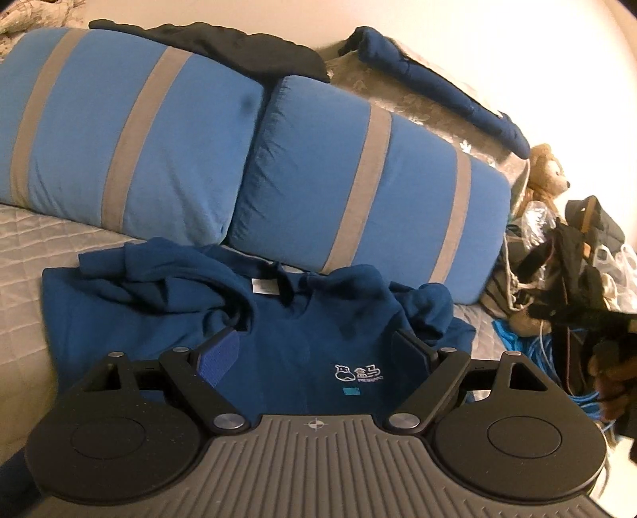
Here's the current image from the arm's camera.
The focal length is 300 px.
Estimate depth: the crumpled navy-blue cotton sweatshirt at (302, 342).
About 350 mm
What is the distance between the spot at pixel (507, 330) and the crumpled navy-blue cotton sweatshirt at (302, 342), measured point to point?
About 505 mm
Tell me the distance from the viewpoint to the spot at pixel (483, 126).
About 558 mm
